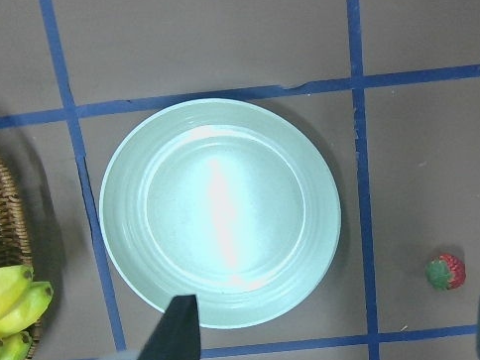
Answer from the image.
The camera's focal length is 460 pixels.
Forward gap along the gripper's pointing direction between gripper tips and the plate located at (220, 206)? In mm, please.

The plate located at (220, 206) is 239 mm ahead.

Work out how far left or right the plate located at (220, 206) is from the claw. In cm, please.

Should be 8.9 cm to the left.

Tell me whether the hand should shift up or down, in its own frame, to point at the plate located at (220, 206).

Move down.

